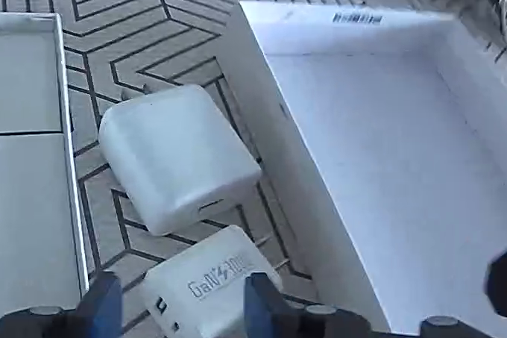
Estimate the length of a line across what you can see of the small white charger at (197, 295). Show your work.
Real size ≈ 4.8 cm
Endpoints: (157, 323), (260, 253)
Size in pixels = √((260 - 157)² + (323 - 253)²) = 125 px
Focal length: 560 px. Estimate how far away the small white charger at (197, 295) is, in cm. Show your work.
Distance from the camera = focal length · real size / size in pixels = 560 · 4.8 / 125 = 21.5 cm
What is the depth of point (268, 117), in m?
0.27
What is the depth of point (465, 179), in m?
0.31
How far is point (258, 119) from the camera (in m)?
0.28
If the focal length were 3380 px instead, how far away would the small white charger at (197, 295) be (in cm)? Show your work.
Distance from the camera = focal length · real size / size in pixels = 3380 · 4.8 / 125 = 129.8 cm
